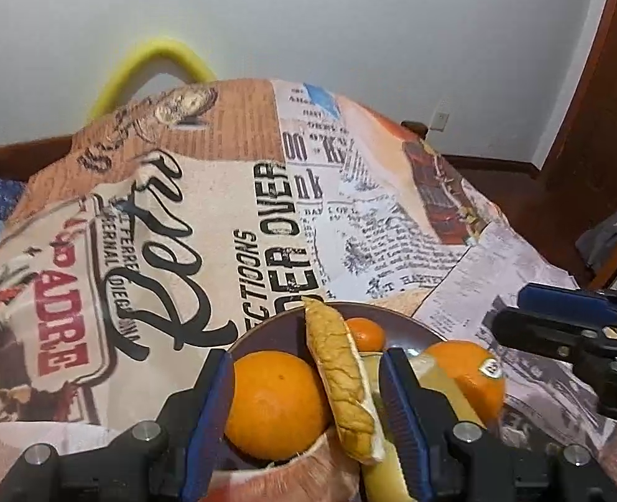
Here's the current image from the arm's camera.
Operator: Depth to the surface at (x=183, y=195), please. (in centimetres) Leave out the unit.
Robot: 39.7
Operator: depth of the surface at (x=149, y=86)
(in centimetres) Leave out the unit.
Robot: 119.5
Operator: Which sits closer to the camera, the surface at (x=412, y=341) or the surface at (x=224, y=383), in this frame?
Robot: surface at (x=224, y=383)
Operator: Can you see whether the surface at (x=236, y=248) or the surface at (x=551, y=4) is farther from the camera?
Robot: surface at (x=551, y=4)
Operator: What depth would a depth sensor at the camera report for the surface at (x=352, y=260) in centimetres? Leave out the unit.
Robot: 36.8
